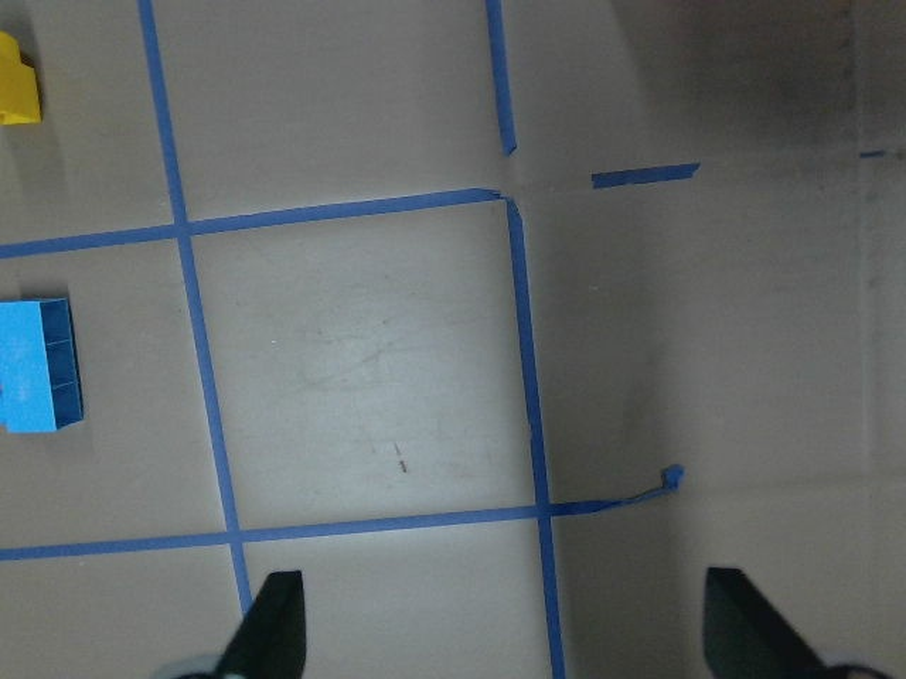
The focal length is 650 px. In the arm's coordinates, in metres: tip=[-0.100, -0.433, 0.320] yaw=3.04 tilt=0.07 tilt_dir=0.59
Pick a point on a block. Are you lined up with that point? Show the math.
Block: pixel (38, 368)
Spot straight below the gripper: (498, 352)
Offset right in the picture: about -0.329 m
Offset up in the picture: about -0.004 m
Picture right, in the arm's axes = (cos(yaw), sin(yaw)) = (cos(3.04), sin(3.04)) = (-0.995, 0.101)
Picture up, in the arm's axes = (-sin(yaw), cos(yaw)) = (-0.101, -0.995)
Move = offset right * picture right + offset up * picture up = -0.329 * (-0.995, 0.101) + (-0.004) * (-0.101, -0.995) = (0.328, -0.029) m
Target = tip + move = (-0.100, -0.433) + (0.328, -0.029) = (0.228, -0.462) m
Length of the move = sqrt(0.328^2 + (-0.029)^2) = 0.329 m
Lined up (within 0.02 m)? 0.329 >= 0.02, so no
